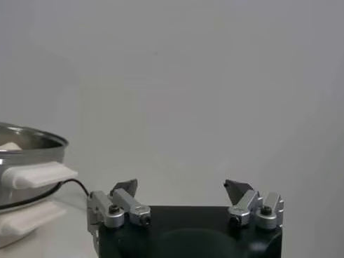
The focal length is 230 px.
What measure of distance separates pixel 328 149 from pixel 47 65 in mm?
763

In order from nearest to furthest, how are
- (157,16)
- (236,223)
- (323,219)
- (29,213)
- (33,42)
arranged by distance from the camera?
(236,223), (29,213), (323,219), (157,16), (33,42)

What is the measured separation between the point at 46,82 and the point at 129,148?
0.333 meters

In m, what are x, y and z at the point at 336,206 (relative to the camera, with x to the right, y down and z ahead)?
(0.338, 0.159, 0.472)

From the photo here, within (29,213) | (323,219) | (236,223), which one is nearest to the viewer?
(236,223)

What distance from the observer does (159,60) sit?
1.974 ft

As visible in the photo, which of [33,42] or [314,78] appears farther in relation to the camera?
[33,42]

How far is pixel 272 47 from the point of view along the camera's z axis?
20.21 inches

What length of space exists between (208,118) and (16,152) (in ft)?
1.314

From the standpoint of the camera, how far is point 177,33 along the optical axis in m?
0.589

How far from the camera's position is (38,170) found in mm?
291

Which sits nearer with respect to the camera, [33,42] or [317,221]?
[317,221]

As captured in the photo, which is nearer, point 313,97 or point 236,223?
point 236,223

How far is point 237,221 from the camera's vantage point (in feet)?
0.471

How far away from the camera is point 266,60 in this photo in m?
0.516

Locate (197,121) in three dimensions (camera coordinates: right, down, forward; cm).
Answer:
(6.1, -1.8, 56.9)

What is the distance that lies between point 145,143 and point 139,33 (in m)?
0.292

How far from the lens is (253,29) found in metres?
0.531

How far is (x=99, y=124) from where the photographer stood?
64.5cm

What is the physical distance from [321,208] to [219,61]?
388mm

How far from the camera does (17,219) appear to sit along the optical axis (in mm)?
279

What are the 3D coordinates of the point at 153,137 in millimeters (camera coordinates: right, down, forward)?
(-49, 23, 600)

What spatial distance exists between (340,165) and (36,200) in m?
0.554
